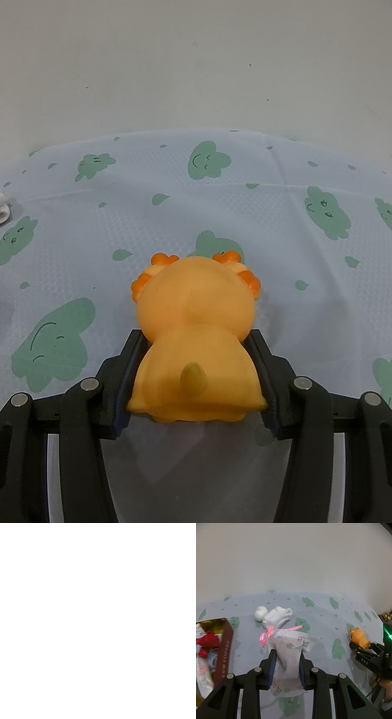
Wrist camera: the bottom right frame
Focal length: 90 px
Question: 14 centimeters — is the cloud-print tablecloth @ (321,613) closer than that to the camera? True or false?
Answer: false

